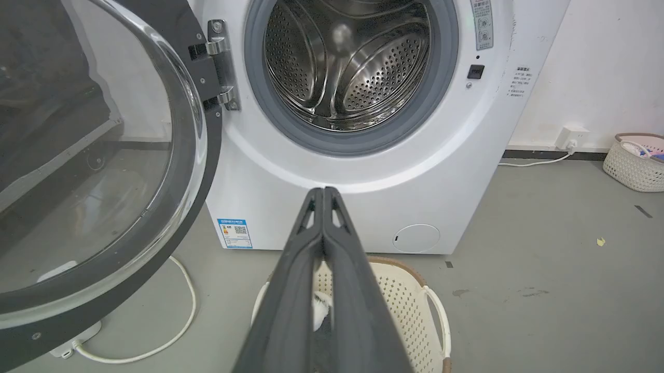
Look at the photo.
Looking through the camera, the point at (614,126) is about 98.3 cm away.
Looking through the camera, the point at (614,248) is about 72.2 cm away.
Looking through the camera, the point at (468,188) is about 52.6 cm away.
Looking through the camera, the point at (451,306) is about 59.0 cm away.
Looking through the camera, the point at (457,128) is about 46.3 cm away.
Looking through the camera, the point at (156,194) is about 33.6 cm away.
